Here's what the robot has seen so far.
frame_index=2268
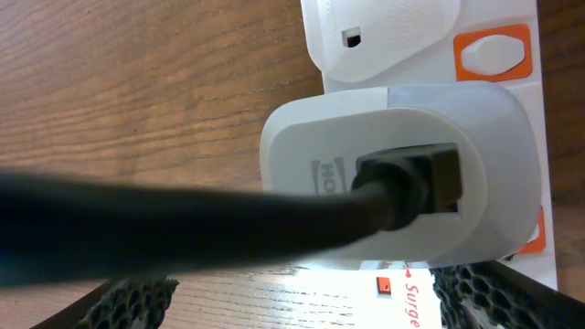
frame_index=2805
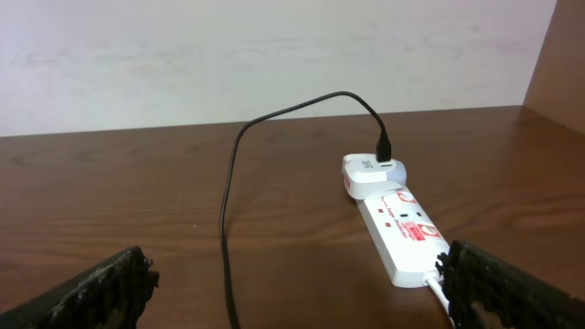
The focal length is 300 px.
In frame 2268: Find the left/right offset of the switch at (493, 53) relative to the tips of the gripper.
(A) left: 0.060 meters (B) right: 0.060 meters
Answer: B
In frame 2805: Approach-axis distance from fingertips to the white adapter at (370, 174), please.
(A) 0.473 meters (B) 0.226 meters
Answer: B
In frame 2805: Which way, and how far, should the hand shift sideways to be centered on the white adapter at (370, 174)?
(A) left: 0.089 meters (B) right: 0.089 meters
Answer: B
